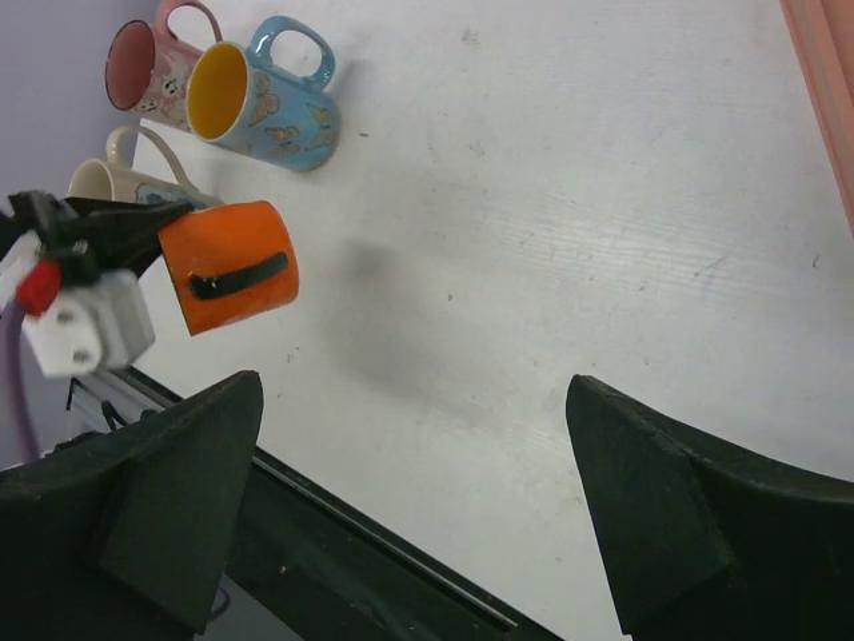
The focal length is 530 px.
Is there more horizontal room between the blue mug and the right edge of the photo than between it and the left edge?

yes

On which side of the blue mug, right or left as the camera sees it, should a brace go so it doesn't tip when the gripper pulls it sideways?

right

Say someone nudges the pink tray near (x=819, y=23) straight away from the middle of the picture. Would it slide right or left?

right

